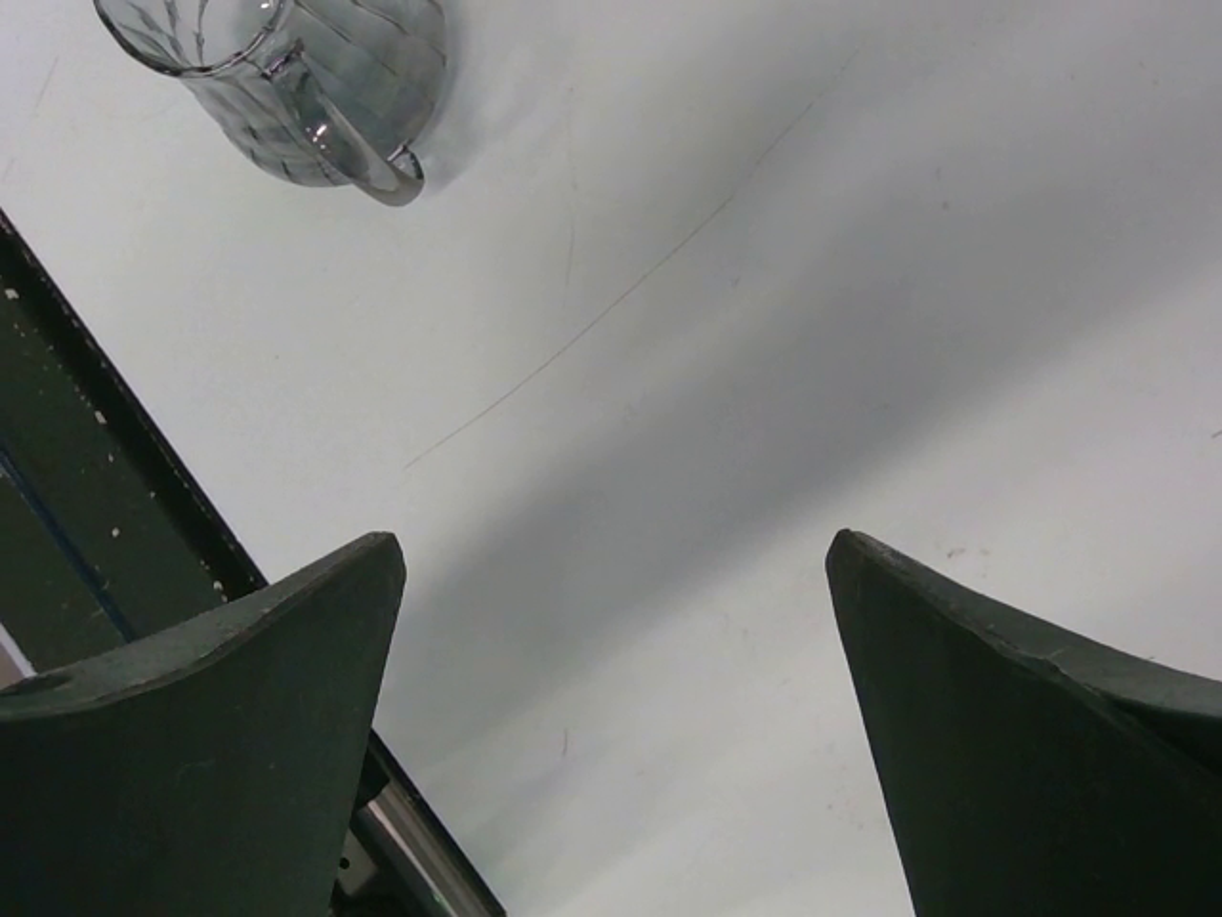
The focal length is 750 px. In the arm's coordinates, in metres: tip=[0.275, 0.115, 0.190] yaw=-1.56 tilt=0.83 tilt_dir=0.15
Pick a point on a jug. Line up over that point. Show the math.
Jug: pixel (319, 86)
Spot straight below the gripper: (680, 472)
Offset right in the picture ≈ -0.120 m
Offset up in the picture ≈ 0.139 m
Picture right, in the arm's axes = (cos(yaw), sin(yaw)) = (cos(-1.56), sin(-1.56)) = (0.011, -1.000)
Picture up, in the arm's axes = (-sin(yaw), cos(yaw)) = (1.000, 0.011)
Move = offset right · picture right + offset up · picture up = -0.120 · (0.011, -1.000) + 0.139 · (1.000, 0.011) = (0.138, 0.122) m
Target = tip + move = (0.275, 0.115) + (0.138, 0.122) = (0.413, 0.237) m
Length of the move = √(0.138² + 0.122²) = 0.184 m
Already lined up (within 0.02 m)? 0.184 ≥ 0.02, so no
